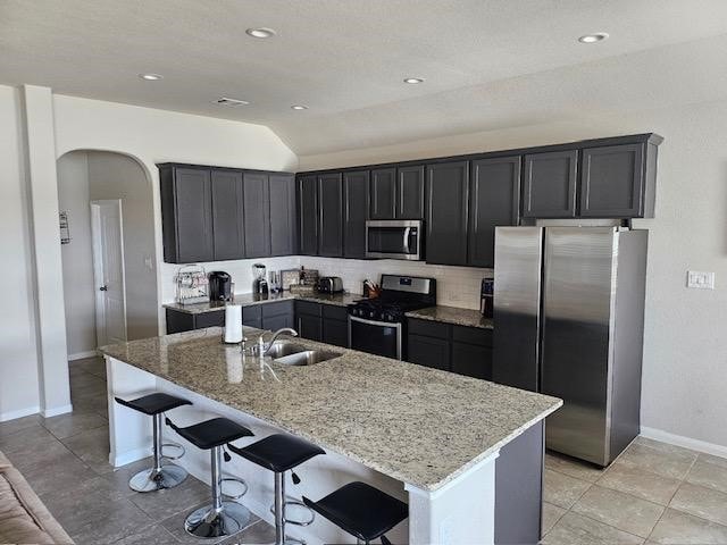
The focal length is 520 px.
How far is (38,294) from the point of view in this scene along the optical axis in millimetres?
4582

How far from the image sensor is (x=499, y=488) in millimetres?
2277

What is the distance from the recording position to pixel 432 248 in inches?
198

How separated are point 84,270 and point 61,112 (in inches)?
103

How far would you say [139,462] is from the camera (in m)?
3.78

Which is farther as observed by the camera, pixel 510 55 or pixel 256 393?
pixel 510 55

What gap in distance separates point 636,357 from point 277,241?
3903 millimetres

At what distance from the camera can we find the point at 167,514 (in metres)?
3.13

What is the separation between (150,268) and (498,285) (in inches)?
145

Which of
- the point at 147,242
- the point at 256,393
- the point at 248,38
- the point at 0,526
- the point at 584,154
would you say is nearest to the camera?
the point at 0,526

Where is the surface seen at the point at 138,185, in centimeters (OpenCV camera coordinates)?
(-247, -95, 575)

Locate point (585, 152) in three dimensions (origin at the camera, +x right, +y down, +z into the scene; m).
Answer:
(1.66, -0.90, 3.92)

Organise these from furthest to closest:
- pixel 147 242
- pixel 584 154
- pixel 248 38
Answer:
pixel 147 242
pixel 584 154
pixel 248 38

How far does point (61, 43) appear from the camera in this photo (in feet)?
10.9

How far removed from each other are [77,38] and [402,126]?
117 inches

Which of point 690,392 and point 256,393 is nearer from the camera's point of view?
point 256,393

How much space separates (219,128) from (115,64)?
6.82 feet

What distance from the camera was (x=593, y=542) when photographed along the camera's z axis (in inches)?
112

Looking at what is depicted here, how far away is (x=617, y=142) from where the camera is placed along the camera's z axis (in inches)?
148

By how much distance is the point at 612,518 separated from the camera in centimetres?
309

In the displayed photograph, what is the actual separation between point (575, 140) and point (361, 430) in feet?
10.9

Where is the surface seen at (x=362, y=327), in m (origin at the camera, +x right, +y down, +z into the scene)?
(-0.01, 0.55, 5.23)

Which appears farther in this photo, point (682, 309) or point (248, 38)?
point (682, 309)
